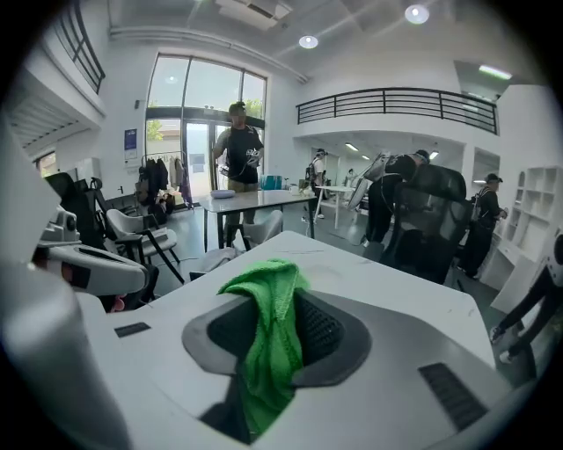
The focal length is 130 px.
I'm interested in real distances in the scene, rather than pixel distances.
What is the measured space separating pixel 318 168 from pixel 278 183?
1.20 m

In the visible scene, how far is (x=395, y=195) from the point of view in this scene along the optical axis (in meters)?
0.67

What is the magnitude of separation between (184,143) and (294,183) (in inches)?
155.37

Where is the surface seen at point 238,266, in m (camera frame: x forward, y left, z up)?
(0.319, 0.105, -0.110)

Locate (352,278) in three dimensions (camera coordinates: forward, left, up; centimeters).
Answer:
(29.2, -17.8, -13.5)

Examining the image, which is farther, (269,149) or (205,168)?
(269,149)

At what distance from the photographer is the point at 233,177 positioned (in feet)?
4.82

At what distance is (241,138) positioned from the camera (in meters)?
1.31

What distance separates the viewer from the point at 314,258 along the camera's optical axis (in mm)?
362

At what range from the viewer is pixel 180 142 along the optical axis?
259.4cm

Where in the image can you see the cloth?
[269,344]

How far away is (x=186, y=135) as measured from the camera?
2.66 m

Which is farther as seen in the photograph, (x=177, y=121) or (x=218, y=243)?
(x=177, y=121)

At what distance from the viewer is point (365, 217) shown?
127.20 inches

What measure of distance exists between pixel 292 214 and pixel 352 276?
2.83m

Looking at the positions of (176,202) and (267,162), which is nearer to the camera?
(176,202)

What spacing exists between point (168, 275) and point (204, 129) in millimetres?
3706

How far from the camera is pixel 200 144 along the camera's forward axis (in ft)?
9.78
